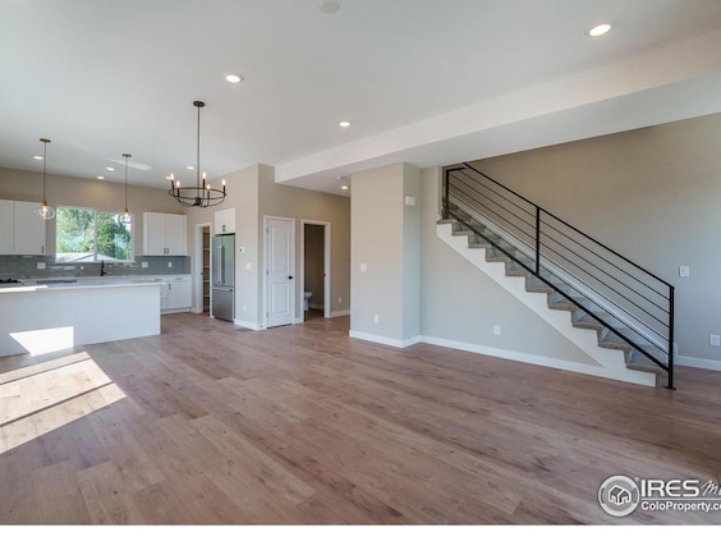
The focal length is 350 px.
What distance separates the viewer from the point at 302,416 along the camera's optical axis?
2921 millimetres

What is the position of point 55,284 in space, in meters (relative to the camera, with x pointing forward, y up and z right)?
(5.39, -0.22, -4.86)

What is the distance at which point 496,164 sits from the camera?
608 centimetres

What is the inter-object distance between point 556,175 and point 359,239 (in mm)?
3145

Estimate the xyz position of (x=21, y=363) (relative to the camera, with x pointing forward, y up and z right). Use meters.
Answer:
(4.18, -1.15, -4.21)

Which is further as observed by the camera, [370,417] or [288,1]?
[370,417]

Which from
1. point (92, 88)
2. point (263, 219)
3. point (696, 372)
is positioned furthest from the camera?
point (263, 219)

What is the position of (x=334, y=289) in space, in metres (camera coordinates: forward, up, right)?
(7.95, -0.43, -0.61)

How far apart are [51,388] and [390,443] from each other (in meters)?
3.46

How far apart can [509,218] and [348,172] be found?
2.79 meters

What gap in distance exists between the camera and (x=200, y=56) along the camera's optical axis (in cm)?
296

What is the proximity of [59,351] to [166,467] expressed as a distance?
4002mm

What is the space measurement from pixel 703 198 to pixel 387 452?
493cm

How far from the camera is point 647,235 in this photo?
477 cm

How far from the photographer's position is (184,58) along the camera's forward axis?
9.76 ft

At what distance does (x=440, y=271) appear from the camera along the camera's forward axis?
17.7 ft

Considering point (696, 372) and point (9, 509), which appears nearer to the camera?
point (9, 509)

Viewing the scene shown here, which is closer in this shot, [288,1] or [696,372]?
[288,1]

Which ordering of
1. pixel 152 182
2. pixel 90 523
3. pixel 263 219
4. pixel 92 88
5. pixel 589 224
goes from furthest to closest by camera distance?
pixel 152 182, pixel 263 219, pixel 589 224, pixel 92 88, pixel 90 523

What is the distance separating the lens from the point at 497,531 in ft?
5.71

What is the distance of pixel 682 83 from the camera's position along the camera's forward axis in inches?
116

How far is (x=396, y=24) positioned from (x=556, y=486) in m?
3.25

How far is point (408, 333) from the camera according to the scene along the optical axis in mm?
5353
